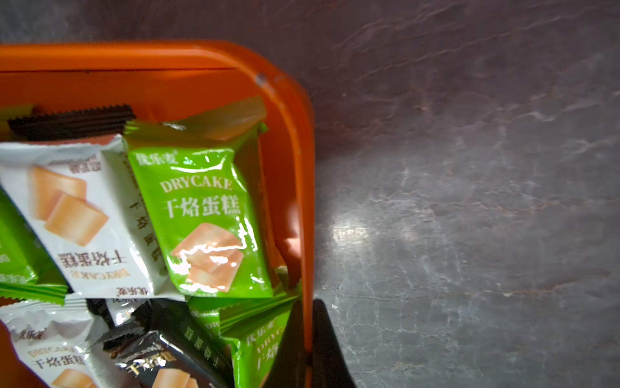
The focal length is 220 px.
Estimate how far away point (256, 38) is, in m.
0.133
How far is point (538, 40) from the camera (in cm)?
10.9
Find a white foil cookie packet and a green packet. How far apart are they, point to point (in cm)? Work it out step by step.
White foil cookie packet: at (69, 185), depth: about 8.1 cm
Green packet: at (197, 175), depth: about 7.6 cm
Difference across the image: about 5.0 cm
Depth difference = 8.1 - 7.6 = 0.5 cm
Distance = sqrt(difference across the image^2 + depth difference^2) = sqrt(5.0^2 + 0.5^2) = 5.0 cm
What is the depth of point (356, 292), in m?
0.183
